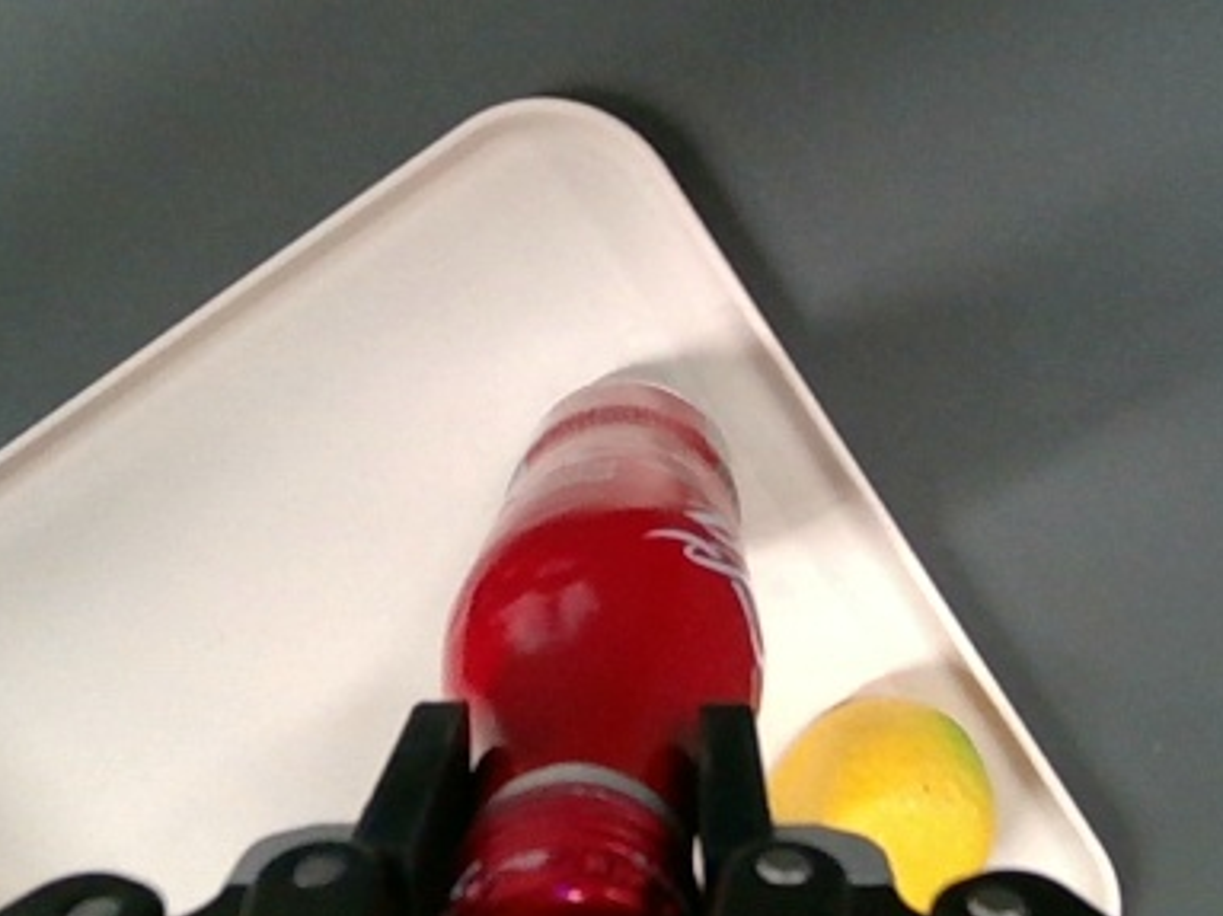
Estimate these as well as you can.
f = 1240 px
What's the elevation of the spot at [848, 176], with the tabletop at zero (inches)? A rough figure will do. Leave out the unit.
0
